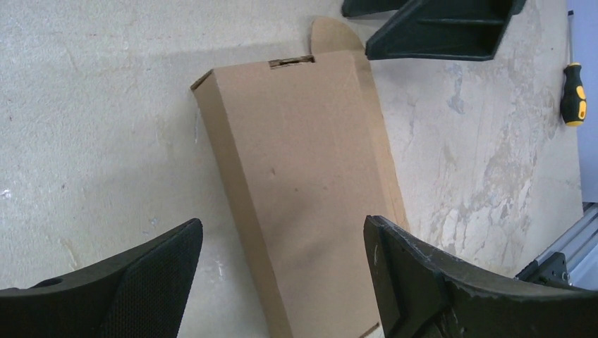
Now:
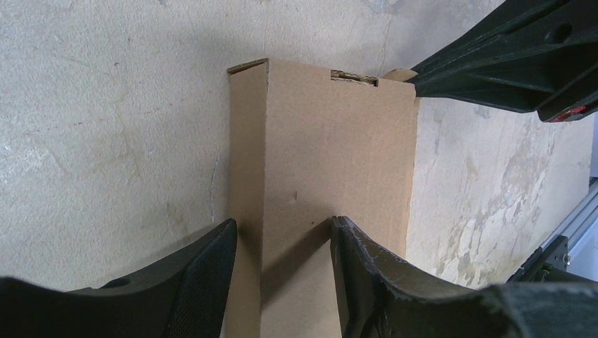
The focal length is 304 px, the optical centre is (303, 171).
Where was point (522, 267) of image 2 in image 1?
[517, 277]
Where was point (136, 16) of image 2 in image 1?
out of view
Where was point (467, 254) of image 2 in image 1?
[452, 245]
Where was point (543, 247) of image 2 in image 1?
[538, 261]
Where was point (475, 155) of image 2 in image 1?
[452, 145]
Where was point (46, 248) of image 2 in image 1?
[50, 129]
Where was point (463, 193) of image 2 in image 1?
[443, 180]
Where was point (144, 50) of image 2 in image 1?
out of view
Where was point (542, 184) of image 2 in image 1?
[529, 192]
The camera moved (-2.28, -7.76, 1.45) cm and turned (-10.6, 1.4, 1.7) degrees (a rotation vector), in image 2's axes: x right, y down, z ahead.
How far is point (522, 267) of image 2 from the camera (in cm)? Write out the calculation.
Match in image 1: (517, 277)
Lens distortion: small
Without the rotation = (517, 277) rotated by (10.6, -1.4, -1.7) degrees = (499, 210)
Shift in y = 210 - 267 = -57 px
Pixels from centre = 210 - 171 = 39 px
Depth = (focal length · move down - pixels from centre · move ahead) / shift = (304 · (-7.76) - 39 · 1.45) / (-57) = (-2359.04 - 56.55) / (-57) = -2415.59 / (-57) = 42.4 cm
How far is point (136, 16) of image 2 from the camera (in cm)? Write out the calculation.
Match in image 1: out of view, so can't triangulate
Depth by eye ≈ 13.4 cm
